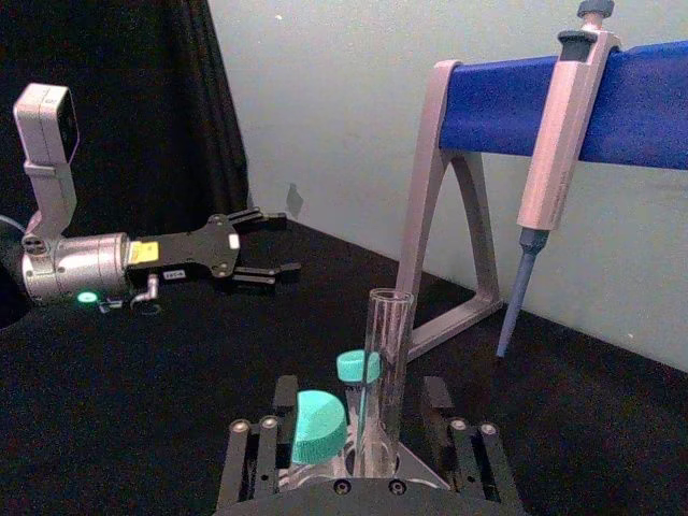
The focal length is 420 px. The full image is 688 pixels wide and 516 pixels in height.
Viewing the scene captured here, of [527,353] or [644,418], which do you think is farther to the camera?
[527,353]

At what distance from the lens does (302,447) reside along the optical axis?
0.598ft

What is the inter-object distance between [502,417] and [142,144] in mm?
855

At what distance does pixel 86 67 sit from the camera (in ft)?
2.60

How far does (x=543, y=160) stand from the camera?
26.0 cm

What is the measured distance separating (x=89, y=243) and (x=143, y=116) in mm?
618

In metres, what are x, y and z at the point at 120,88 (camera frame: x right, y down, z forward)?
(-0.439, -0.338, 0.835)

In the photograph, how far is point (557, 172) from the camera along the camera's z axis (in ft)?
0.85

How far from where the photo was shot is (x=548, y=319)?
1.537ft

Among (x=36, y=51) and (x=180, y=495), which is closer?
(x=180, y=495)

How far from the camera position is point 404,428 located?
0.35 metres

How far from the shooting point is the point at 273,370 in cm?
42.6

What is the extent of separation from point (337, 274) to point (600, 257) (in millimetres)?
334

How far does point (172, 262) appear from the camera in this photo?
0.37 meters

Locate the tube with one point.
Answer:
(384, 375)

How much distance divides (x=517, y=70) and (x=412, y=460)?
27.1 centimetres

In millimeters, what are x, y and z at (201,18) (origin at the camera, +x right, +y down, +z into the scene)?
(-289, -496, 868)

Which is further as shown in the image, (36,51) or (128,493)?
(36,51)
